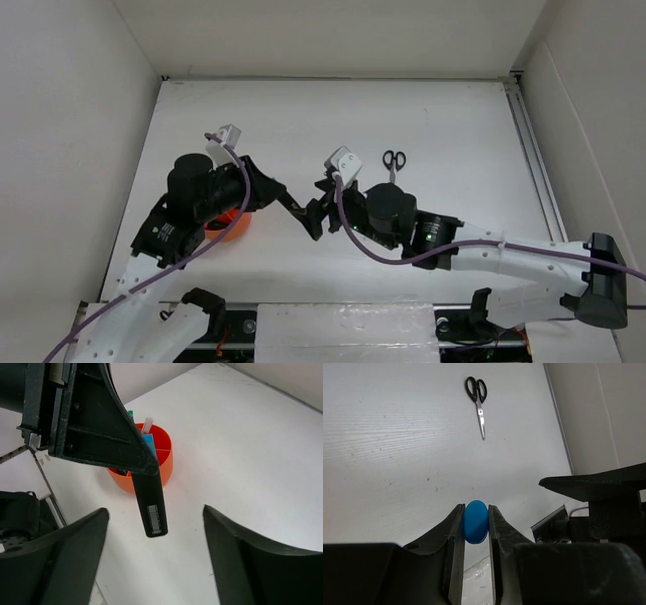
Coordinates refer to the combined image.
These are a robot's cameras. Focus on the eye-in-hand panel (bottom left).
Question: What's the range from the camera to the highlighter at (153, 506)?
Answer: Judging by eye, the highlighter at (153, 506) is 7.7 inches from the camera.

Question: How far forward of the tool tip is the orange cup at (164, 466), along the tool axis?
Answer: The forward distance from the fingertips along the gripper's pointing direction to the orange cup at (164, 466) is 7.8 inches.

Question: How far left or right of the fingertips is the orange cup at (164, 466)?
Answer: The left/right gap between the gripper fingers and the orange cup at (164, 466) measures 0.4 inches to the right.

